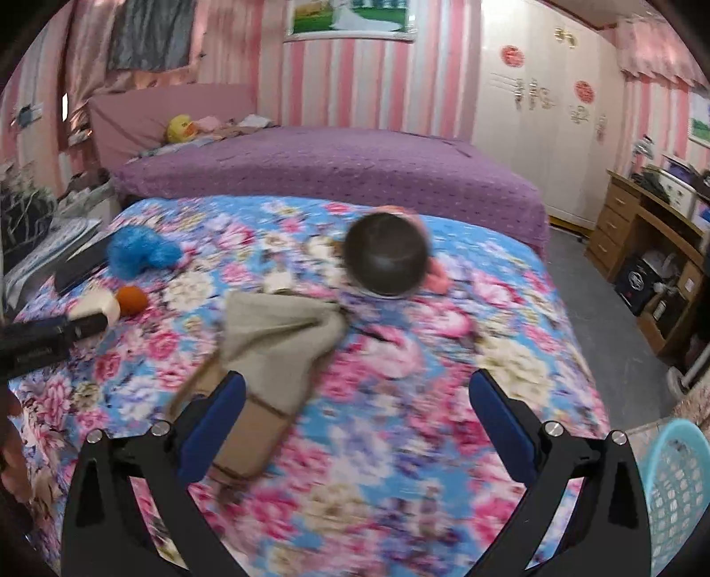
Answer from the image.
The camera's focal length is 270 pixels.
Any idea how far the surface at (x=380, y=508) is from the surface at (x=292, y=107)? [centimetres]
about 312.8 cm
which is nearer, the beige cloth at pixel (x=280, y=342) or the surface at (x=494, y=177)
the beige cloth at pixel (x=280, y=342)
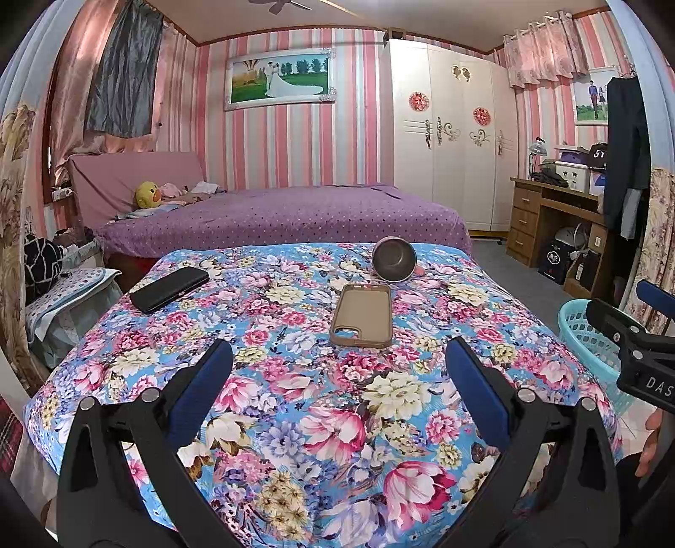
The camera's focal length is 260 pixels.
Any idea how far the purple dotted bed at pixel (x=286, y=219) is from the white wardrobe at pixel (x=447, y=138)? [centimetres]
about 206.1 cm
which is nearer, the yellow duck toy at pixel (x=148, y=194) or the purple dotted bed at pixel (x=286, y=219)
the purple dotted bed
